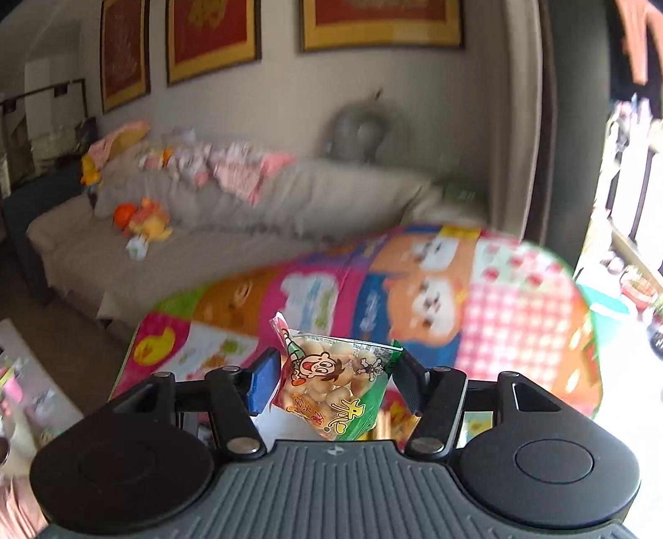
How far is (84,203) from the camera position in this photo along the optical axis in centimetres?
172.4

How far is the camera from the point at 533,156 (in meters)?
0.611

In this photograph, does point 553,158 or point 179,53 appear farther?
point 179,53

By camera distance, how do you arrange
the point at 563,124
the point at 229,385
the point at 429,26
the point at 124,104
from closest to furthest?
the point at 229,385 → the point at 563,124 → the point at 429,26 → the point at 124,104

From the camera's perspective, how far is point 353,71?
1.108 m

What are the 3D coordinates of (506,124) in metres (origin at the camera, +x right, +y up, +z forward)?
(0.455, 0.386, 0.665)

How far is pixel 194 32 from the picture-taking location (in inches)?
48.10

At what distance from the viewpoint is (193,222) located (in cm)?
148.0

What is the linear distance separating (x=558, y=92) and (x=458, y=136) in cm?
54.8

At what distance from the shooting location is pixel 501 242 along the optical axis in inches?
23.86

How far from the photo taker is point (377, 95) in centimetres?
112.2

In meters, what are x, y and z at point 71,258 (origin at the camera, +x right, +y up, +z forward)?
(-1.422, 0.074, 1.267)

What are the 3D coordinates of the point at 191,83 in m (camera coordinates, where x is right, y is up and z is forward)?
(-0.791, 1.048, 1.405)

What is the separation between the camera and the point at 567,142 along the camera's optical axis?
2.045 feet

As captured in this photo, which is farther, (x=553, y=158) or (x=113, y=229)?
(x=113, y=229)

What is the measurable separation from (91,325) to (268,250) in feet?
4.048

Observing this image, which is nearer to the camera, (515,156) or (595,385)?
(595,385)

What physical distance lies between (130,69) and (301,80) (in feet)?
4.623

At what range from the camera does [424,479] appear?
0.044m

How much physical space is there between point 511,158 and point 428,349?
1.772 ft

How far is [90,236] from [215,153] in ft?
3.285

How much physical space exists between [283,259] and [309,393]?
1022 millimetres

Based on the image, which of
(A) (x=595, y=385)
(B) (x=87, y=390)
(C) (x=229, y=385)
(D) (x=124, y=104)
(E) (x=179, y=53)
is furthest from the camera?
(D) (x=124, y=104)
